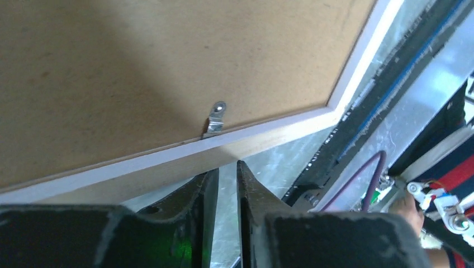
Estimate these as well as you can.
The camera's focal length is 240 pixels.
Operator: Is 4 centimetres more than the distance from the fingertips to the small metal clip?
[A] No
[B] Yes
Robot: [B]
